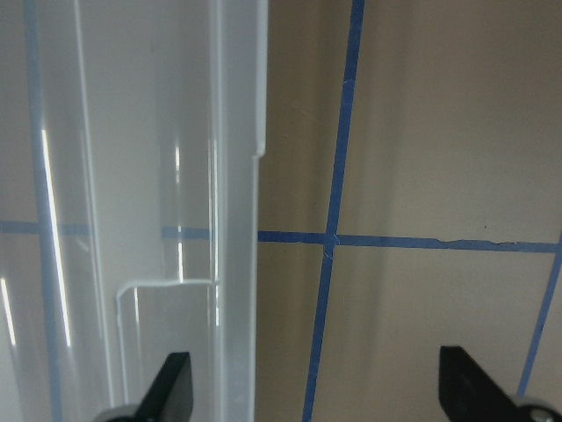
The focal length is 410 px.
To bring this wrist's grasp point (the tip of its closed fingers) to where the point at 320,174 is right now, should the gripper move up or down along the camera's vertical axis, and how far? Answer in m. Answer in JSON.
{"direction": "up", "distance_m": 0.089}

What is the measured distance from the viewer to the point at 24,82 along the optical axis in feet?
0.977

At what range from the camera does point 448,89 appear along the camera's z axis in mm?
344

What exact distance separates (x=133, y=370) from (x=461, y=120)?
37.0 centimetres

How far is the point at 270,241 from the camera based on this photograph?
14.11 inches

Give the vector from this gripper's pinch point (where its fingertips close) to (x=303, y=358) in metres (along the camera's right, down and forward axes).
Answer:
(0.006, 0.086, 0.236)

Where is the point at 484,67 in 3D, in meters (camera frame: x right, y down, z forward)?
(0.168, -0.119, 0.343)

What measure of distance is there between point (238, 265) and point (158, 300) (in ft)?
0.252

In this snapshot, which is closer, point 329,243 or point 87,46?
point 87,46

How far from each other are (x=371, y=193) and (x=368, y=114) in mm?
69

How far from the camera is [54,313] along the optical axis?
348mm

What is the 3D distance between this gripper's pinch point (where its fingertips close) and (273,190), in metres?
0.203

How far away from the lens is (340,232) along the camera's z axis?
365 millimetres

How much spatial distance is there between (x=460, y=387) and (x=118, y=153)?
0.287 metres

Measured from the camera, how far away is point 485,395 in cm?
11.4

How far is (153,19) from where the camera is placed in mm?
300

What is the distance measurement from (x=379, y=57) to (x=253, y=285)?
222 millimetres

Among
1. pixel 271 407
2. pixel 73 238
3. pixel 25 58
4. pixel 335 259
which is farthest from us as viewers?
pixel 271 407

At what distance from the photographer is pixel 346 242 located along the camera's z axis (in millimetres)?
369

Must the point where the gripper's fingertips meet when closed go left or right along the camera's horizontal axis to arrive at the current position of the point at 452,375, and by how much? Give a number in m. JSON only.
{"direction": "right", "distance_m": 0.044}

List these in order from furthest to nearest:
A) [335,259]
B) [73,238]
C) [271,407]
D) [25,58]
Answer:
[271,407] > [335,259] > [73,238] > [25,58]

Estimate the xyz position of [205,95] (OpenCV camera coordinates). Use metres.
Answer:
(-0.063, -0.089, 0.319)

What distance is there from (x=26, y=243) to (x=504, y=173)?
41.8 centimetres

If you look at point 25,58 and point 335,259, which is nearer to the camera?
point 25,58

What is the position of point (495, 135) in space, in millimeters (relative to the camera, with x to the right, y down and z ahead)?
(186, -64, 361)

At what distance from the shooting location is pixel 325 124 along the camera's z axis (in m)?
0.338

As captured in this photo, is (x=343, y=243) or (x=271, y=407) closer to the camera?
(x=343, y=243)
